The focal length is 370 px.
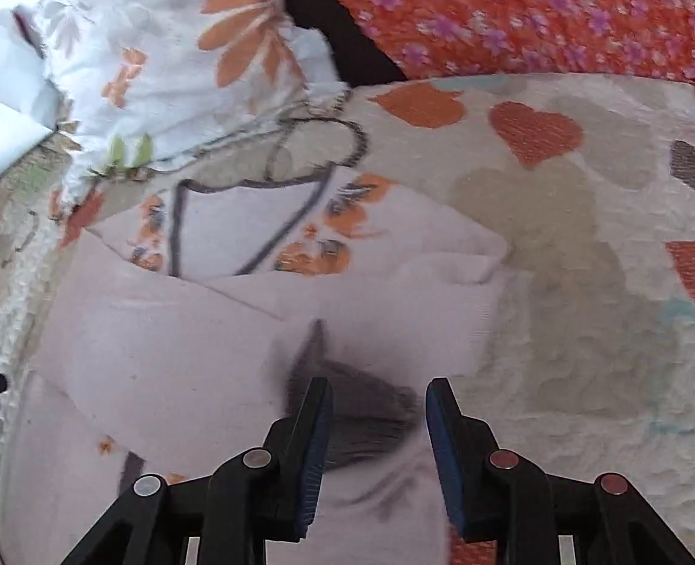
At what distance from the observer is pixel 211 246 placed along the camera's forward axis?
0.990 feet

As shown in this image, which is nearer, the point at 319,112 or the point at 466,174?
the point at 466,174

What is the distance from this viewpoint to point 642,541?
0.041 meters

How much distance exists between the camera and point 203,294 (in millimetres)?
275

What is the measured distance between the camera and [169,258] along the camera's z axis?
314mm

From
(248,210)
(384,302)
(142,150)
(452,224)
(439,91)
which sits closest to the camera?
(384,302)

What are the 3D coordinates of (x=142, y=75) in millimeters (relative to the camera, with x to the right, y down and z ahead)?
(-236, -231, 325)

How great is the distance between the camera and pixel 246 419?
8.22 inches

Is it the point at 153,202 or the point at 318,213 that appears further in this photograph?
the point at 153,202

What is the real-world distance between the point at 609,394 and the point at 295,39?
1.405 feet

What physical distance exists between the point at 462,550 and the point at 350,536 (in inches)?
2.37

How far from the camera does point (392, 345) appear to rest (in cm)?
21.1

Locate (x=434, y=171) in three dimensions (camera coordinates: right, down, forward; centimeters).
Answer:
(6.8, -8.9, 27.9)

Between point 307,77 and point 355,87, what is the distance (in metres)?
0.063

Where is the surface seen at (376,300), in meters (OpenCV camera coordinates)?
(0.018, 0.011, 0.229)

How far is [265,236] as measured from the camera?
28.4 centimetres

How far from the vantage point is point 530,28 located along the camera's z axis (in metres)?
0.306

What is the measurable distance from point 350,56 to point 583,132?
0.273 meters

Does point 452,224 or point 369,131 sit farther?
point 369,131

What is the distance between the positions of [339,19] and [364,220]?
0.272m

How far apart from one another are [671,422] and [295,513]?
0.730ft

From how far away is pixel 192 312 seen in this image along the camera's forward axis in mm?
271

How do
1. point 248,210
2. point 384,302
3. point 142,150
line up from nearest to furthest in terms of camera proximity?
point 384,302, point 248,210, point 142,150
